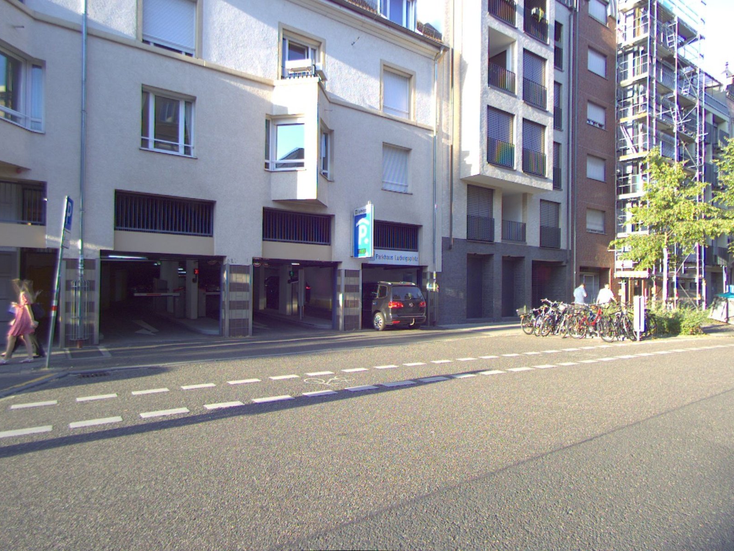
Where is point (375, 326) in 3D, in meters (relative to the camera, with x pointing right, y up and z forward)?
(0.28, -1.69, 15.53)

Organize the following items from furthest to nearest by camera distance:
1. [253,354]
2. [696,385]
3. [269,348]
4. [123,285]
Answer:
[123,285] → [269,348] → [253,354] → [696,385]

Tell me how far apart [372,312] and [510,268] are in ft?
29.8

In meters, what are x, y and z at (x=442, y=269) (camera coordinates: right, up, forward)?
(3.03, 0.21, 18.20)

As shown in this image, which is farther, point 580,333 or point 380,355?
point 580,333

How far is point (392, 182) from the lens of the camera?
1701 centimetres

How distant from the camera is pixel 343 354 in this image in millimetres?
10078

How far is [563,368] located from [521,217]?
47.0 ft

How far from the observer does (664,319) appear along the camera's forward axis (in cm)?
1600

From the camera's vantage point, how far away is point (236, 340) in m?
11.6

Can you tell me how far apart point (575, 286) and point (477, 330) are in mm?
7706

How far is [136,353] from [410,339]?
23.3 ft

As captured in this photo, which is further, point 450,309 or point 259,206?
point 450,309

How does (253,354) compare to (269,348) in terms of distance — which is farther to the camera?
(269,348)

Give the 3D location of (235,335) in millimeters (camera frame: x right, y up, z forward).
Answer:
(-3704, -1625, 12595)

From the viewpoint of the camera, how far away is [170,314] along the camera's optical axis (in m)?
17.1

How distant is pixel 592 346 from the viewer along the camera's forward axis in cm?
1153

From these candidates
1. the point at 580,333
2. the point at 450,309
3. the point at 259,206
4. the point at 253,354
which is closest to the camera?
the point at 253,354

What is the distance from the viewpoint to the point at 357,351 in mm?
10468

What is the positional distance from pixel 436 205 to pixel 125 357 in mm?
12503

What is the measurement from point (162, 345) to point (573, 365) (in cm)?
895

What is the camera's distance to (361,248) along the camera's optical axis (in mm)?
14935

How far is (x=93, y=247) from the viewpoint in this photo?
10.9 metres
